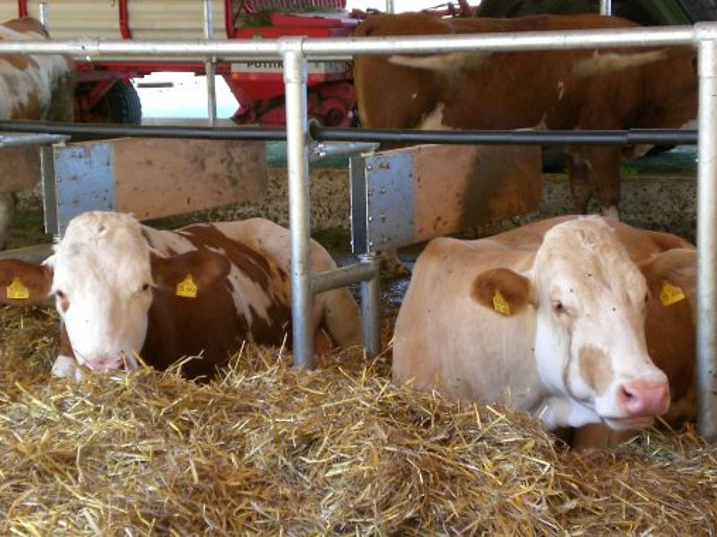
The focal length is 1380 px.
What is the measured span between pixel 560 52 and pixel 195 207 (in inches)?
146

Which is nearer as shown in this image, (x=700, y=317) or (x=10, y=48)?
(x=700, y=317)

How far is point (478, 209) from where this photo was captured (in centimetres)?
479

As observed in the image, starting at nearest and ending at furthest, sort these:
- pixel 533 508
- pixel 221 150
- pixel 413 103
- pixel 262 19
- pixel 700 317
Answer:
pixel 533 508, pixel 700 317, pixel 221 150, pixel 413 103, pixel 262 19

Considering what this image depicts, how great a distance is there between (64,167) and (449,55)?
12.5 ft

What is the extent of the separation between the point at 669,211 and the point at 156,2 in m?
5.60

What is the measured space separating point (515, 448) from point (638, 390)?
0.44 metres

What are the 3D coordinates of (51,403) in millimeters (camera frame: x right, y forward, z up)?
(-746, 3368, -328)

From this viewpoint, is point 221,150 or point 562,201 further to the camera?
point 562,201

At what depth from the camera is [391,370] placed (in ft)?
15.1

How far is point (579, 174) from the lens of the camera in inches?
331

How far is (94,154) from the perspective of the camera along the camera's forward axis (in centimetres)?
464

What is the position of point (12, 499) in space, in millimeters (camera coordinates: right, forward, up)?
(-736, 2944, -491)

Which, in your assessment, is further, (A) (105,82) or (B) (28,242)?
(A) (105,82)

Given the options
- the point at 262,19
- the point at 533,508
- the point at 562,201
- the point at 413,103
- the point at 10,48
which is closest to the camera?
the point at 533,508

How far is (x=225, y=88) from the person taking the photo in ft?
64.4

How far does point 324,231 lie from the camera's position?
9.97m

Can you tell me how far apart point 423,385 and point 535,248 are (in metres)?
0.65

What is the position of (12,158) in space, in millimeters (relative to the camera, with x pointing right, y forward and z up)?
(-1261, 5040, 399)

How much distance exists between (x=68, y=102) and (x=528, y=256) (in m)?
6.01

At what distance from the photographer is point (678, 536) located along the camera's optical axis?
2908mm

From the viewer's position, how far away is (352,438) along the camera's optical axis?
3078mm

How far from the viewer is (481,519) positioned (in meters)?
2.87
